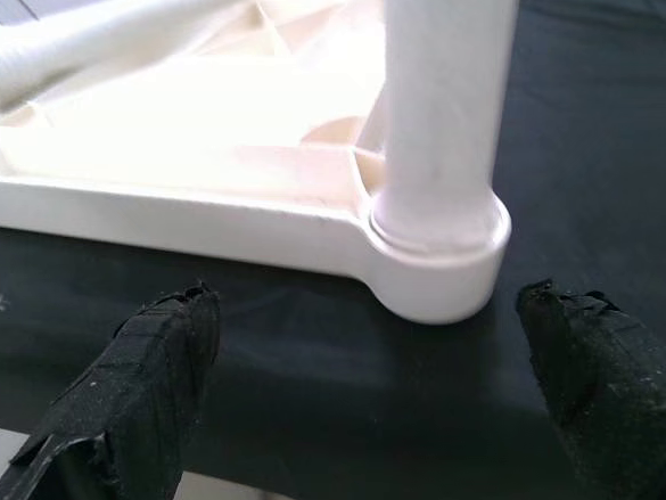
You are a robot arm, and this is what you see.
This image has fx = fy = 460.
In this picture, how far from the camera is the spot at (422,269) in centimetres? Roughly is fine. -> 17 centimetres
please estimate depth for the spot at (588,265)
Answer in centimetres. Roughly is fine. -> 20 centimetres
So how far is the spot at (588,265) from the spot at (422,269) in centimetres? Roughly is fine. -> 8 centimetres
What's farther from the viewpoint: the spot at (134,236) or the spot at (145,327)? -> the spot at (134,236)
